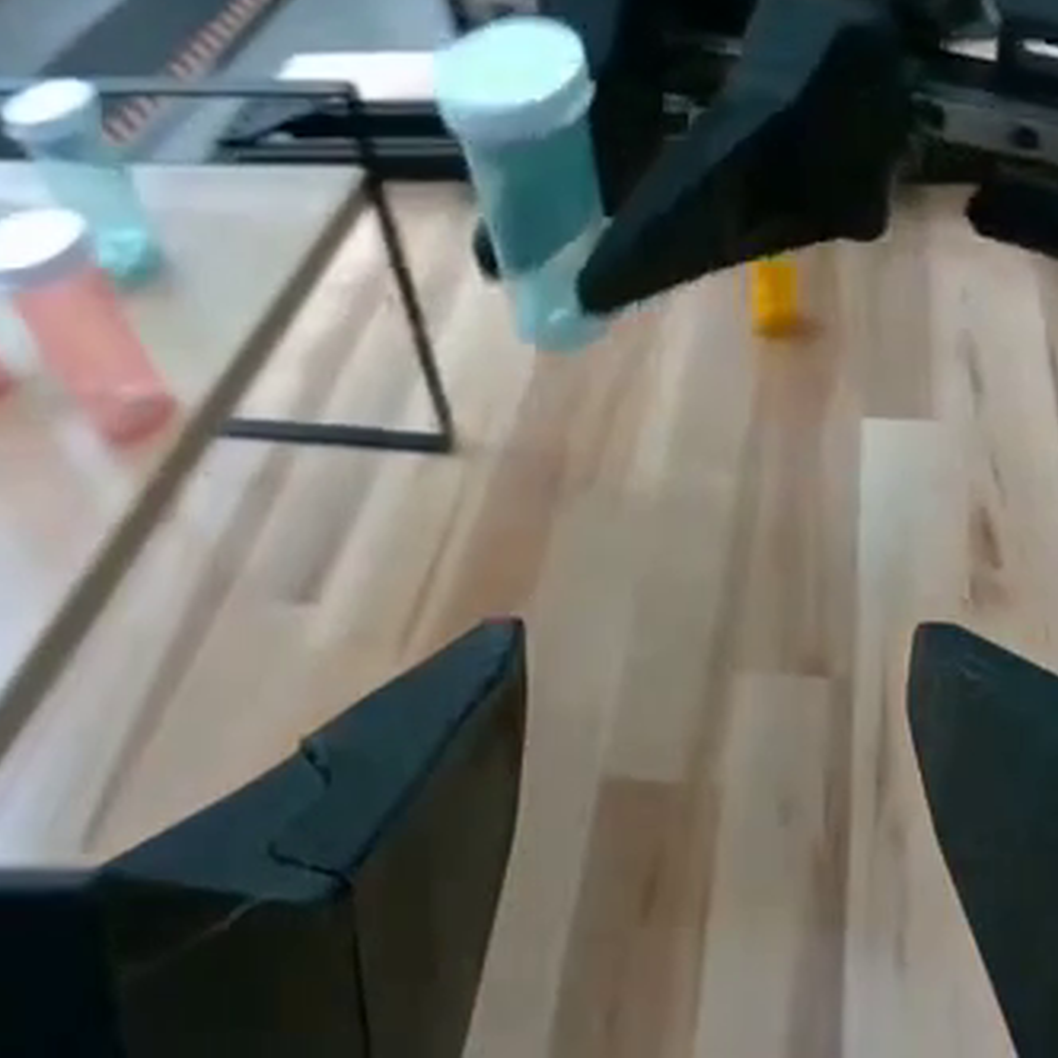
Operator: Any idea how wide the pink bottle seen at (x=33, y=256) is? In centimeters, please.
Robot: 2.2 cm
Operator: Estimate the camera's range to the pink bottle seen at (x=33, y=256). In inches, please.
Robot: 9.9 in
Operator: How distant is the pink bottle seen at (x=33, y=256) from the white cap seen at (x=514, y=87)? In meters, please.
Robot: 0.160 m
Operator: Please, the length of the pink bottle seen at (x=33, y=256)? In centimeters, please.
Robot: 6.5 cm
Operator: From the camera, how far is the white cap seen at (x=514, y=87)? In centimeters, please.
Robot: 16.0 cm
